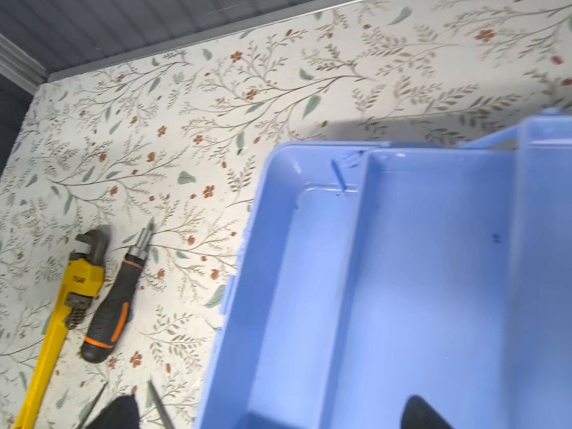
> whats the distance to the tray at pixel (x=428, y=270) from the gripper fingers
0.16 meters
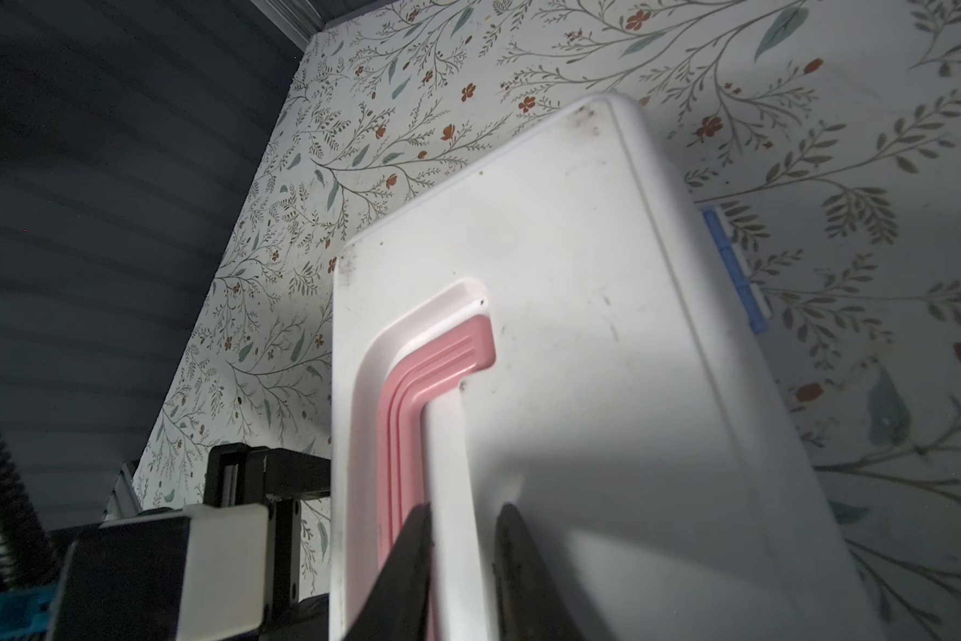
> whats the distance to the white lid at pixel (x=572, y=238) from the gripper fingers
0.08 meters
